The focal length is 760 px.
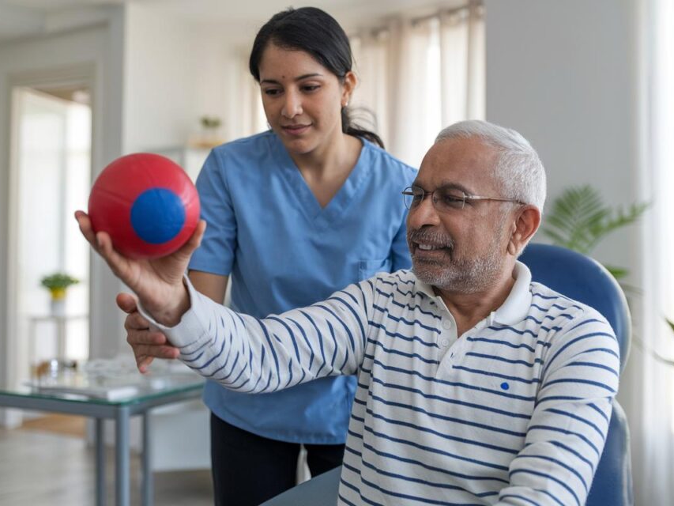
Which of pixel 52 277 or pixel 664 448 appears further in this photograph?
pixel 52 277

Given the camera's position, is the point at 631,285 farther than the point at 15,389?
Yes

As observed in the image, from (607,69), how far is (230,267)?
2472 mm

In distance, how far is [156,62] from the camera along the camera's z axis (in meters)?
4.90

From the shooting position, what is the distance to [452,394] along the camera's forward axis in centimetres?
118

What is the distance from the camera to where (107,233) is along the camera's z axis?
2.96ft

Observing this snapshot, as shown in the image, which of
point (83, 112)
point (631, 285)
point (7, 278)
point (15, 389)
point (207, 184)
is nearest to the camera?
point (207, 184)

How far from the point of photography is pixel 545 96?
3.51m

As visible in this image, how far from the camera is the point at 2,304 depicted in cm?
551

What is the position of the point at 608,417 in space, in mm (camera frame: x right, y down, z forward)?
(382, 231, 1061)

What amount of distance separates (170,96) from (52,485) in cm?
249

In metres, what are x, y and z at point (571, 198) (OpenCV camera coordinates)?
(1.04, -0.24, 3.34)

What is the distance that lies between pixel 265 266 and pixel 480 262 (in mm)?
438

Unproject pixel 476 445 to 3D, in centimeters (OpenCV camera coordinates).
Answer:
(21, 29, 114)

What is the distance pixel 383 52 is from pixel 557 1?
1362 mm

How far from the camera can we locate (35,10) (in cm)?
501

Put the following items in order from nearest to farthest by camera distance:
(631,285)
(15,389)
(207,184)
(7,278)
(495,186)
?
(495,186)
(207,184)
(15,389)
(631,285)
(7,278)

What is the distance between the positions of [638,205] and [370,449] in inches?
96.2

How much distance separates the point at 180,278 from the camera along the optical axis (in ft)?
3.33

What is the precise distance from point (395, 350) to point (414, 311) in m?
0.08

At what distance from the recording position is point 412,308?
51.6 inches

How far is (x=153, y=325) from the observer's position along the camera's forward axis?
102 cm
